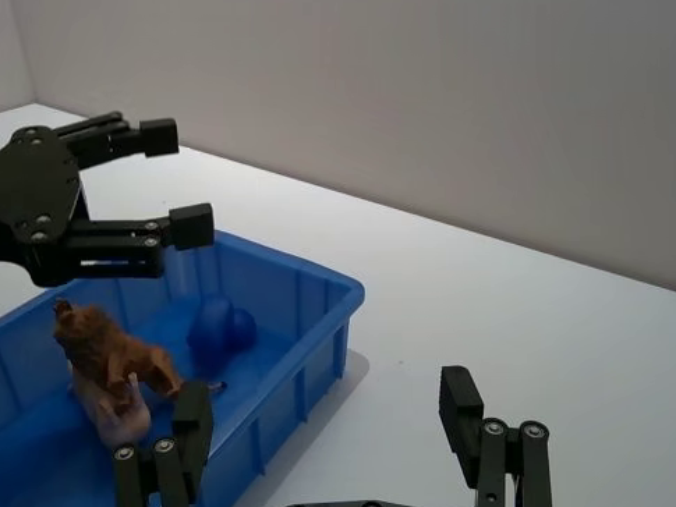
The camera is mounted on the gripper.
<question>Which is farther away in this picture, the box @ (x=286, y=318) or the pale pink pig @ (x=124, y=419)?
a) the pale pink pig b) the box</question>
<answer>b</answer>
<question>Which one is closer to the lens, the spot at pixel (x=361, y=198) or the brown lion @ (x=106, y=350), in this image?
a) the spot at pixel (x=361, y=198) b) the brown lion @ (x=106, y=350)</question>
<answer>b</answer>
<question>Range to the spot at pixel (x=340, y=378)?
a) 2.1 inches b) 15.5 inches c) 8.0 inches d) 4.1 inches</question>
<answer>b</answer>
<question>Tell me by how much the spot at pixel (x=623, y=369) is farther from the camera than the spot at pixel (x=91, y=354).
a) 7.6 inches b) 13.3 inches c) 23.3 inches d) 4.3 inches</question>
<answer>d</answer>
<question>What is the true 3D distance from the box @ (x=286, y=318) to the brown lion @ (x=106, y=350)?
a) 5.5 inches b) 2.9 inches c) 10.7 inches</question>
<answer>a</answer>
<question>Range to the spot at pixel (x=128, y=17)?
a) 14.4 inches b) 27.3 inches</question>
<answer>b</answer>
